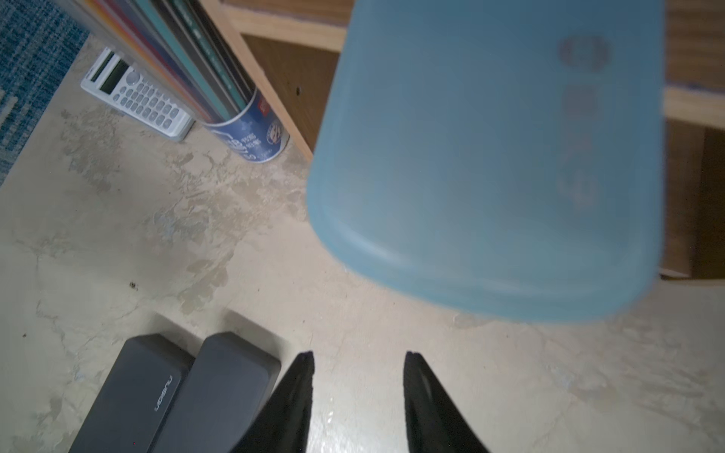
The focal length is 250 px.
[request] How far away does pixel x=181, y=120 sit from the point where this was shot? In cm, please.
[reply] about 29.7 centimetres
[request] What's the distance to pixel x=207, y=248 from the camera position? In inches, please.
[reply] about 10.8 inches
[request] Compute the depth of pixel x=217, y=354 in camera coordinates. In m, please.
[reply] about 0.221 metres
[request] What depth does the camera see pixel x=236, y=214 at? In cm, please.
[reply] about 27.7 centimetres
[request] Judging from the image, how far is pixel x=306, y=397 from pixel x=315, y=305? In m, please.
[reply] about 0.164 metres
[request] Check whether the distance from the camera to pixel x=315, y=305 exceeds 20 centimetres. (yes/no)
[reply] yes
